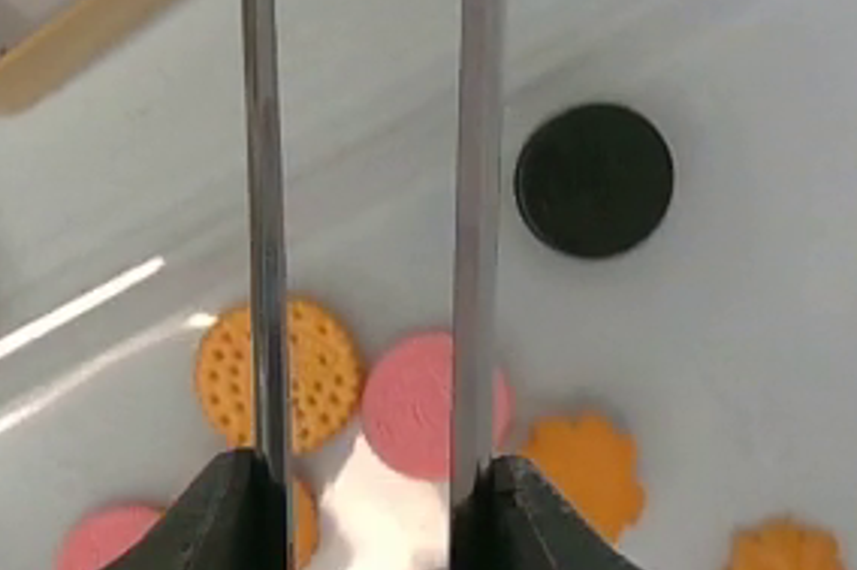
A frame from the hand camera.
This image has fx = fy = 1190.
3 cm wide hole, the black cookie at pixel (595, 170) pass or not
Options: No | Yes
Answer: No
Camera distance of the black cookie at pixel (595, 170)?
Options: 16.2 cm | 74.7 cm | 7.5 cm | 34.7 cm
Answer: 34.7 cm
